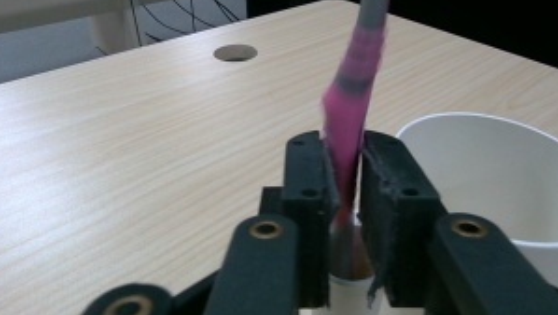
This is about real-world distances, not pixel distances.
What is the Euclidean distance between the spot at (209, 219) and the spot at (512, 258)?

214 mm.

Looking at this photo, what's the depth of the spot at (512, 258)?

59 mm.

Of the spot at (209, 219) and the spot at (506, 90), which one is farther from the camera?

The spot at (506, 90).

The spot at (226, 211) — depth?

263 mm.

Determine the distance from the spot at (226, 211) to the spot at (55, 265).

97 mm.

distance camera the spot at (101, 47)

1949 mm.

What is the depth value of the spot at (55, 265)?

232 mm.

